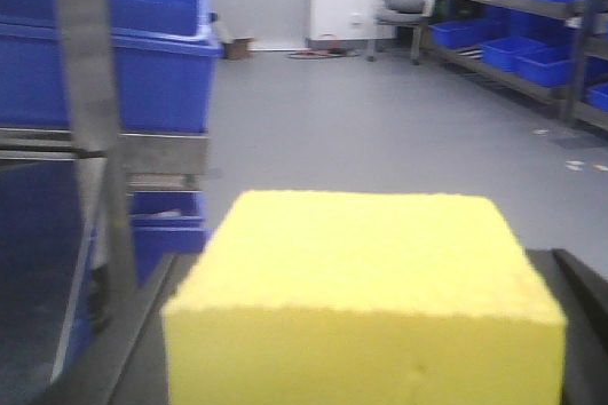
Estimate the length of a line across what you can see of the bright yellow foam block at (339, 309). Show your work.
Actual size: about 5.1 cm
Edges: (163, 309), (561, 309)
Size in the image = 561 - 163 = 398 px
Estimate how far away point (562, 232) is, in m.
2.341
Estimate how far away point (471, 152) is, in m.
3.180
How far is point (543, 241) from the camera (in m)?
2.283
